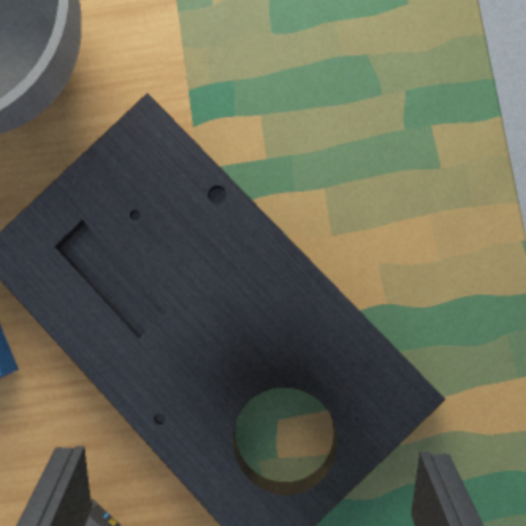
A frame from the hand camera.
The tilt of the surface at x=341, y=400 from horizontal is 0°.
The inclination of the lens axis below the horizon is 86°.
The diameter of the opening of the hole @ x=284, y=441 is 0.04 meters.
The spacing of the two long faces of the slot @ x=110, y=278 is 0.02 meters.
